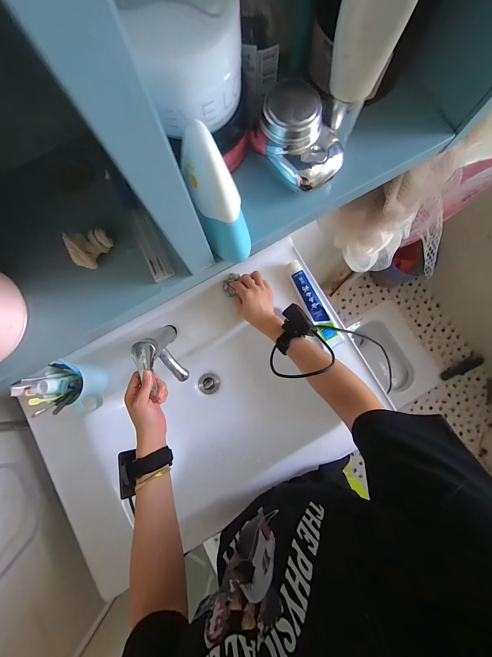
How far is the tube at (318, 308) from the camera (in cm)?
58.0
